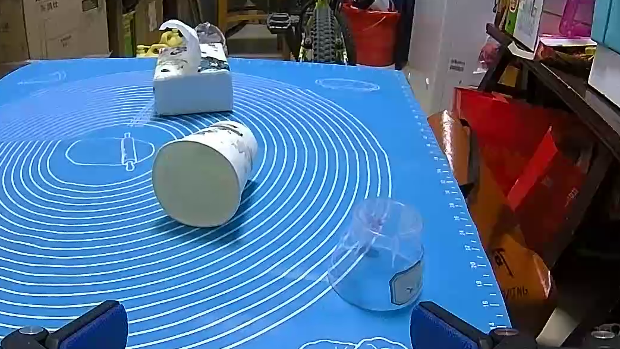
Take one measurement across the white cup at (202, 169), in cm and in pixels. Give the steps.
Actual size ≈ 6.9 cm
Edges: (156, 153), (244, 185)
Size in pixels = sqrt((244 - 156)^2 + (185 - 153)^2) = 94 px
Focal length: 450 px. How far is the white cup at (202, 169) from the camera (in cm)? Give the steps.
Depth = focal length * actual size / size in pixels = 450 * 6.9 / 94 = 33.0 cm
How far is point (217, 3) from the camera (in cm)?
208.1
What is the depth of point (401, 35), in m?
2.196
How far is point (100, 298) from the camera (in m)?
0.269
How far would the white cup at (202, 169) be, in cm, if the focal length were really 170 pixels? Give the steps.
Depth = focal length * actual size / size in pixels = 170 * 6.9 / 94 = 12.5 cm
